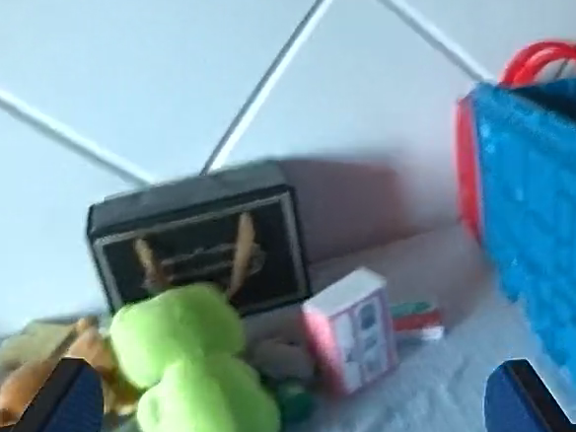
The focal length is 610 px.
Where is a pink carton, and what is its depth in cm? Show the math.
Pixel: (348, 319)
Edge pixels: (312, 347), (389, 318)
Apparent span = sqrt((389 - 312)^2 + (347 - 318)^2) = 82 px
True span ≈ 9.2 cm
Depth = focal length * true span / apparent span = 610 * 9.2 / 82 = 68.4 cm
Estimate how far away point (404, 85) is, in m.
0.919
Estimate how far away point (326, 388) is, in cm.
67.6
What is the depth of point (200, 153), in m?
0.879
